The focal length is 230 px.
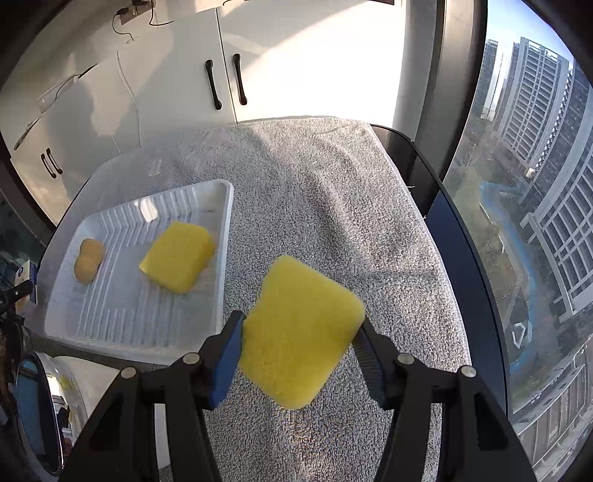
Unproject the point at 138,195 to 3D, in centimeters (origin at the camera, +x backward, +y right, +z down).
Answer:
(-29.5, -25.7, -10.1)

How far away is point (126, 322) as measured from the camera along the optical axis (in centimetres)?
17.9

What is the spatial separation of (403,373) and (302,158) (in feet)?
0.99

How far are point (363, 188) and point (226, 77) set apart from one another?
402mm

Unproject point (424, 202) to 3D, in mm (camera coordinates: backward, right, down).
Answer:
(-263, 171, -74)

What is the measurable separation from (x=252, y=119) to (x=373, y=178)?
35.9 centimetres

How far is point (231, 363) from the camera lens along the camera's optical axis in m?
0.09

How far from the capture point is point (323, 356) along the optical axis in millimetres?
95

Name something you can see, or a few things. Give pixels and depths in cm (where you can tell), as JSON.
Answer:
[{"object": "chrome lid", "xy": [41, 404]}, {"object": "towel", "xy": [334, 208], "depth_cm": 23.5}, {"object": "window", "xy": [537, 185]}, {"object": "yellow sponge", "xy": [300, 330], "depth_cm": 10.2}, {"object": "tan peanut-shaped sponge", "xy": [89, 260]}, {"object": "tray", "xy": [219, 237]}]

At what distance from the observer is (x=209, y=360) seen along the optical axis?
76mm

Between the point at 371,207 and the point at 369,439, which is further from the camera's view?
the point at 371,207

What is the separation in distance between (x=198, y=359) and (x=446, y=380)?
0.10 meters

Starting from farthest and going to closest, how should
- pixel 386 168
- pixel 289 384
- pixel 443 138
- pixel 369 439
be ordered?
pixel 443 138, pixel 386 168, pixel 369 439, pixel 289 384

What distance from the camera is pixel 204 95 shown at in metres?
0.39

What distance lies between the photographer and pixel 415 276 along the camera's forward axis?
0.19 metres

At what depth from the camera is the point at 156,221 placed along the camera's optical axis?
0.829ft

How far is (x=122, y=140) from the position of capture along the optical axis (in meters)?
0.44

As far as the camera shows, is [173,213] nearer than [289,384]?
No
